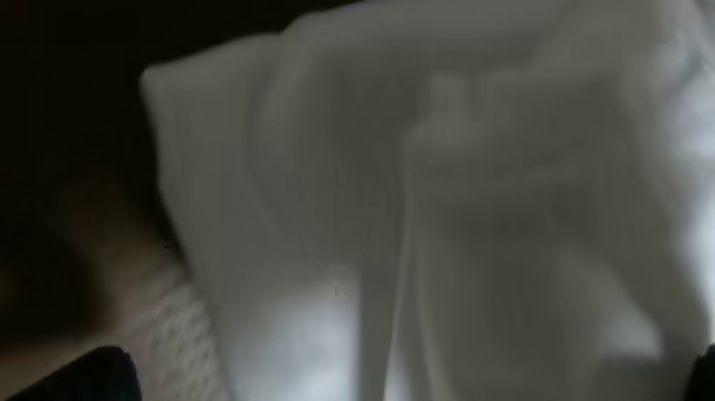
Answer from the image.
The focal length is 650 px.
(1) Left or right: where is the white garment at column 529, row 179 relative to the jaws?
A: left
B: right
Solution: B
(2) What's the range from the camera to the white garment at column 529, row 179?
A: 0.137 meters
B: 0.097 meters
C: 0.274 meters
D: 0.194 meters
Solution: B
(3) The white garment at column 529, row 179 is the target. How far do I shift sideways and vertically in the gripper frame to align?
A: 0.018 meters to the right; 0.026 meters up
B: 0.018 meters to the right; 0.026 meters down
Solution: A
